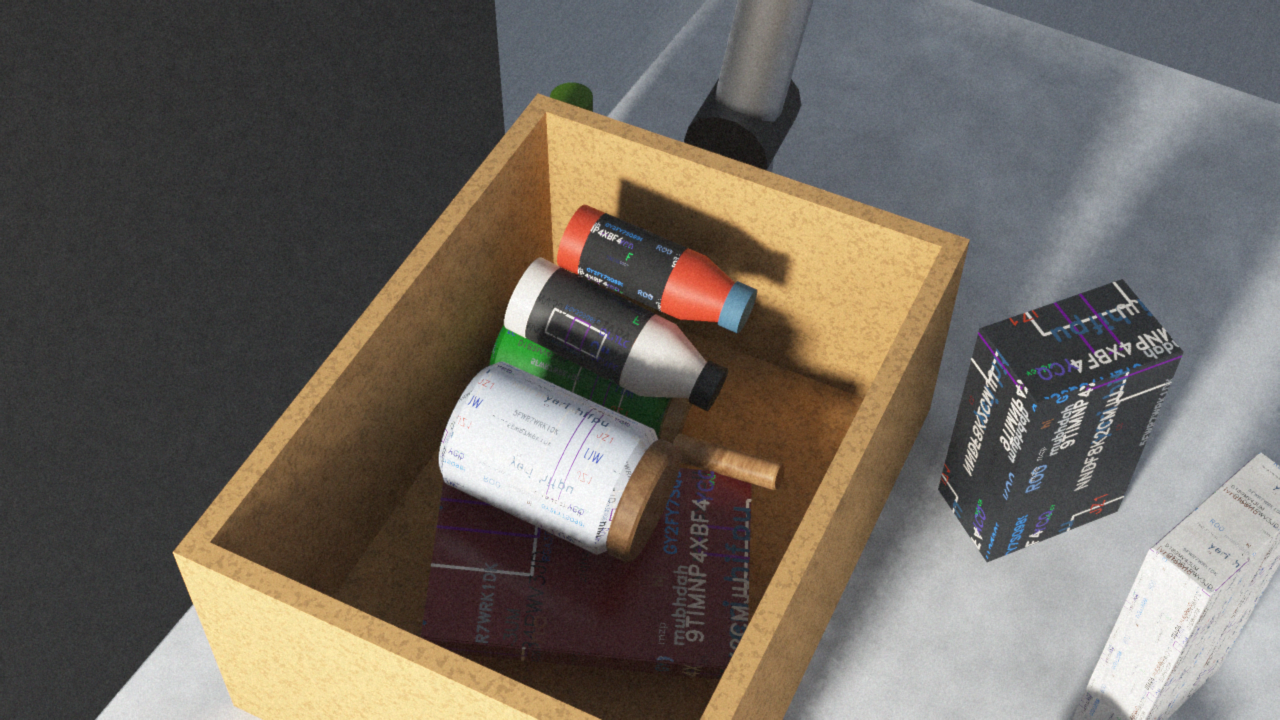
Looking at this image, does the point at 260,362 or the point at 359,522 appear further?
the point at 260,362

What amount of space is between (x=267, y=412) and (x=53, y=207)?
17.59 inches

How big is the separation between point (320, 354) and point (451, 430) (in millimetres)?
798

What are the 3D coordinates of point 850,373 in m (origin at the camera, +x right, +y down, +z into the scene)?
(0.144, 0.009, 1.115)

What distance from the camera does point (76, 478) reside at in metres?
1.396

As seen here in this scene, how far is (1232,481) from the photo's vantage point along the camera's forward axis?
858 millimetres

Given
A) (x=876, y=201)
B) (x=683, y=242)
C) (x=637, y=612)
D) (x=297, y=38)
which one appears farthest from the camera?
(x=297, y=38)

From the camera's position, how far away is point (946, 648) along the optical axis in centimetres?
100.7

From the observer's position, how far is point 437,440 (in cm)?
109.2

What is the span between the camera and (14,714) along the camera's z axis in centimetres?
145.1

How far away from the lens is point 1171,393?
1.136 m

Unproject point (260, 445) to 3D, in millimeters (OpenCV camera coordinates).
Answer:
(-208, 47, 892)

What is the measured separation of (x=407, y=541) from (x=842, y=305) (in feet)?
1.058

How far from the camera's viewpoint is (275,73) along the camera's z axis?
56.15 inches

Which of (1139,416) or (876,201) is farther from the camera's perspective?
(876,201)

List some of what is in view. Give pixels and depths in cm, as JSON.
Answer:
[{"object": "box", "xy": [1055, 417], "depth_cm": 93.8}, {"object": "bottle", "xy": [652, 270], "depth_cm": 100.5}]

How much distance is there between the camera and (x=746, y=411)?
3.673ft

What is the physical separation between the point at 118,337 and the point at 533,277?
1.687 feet
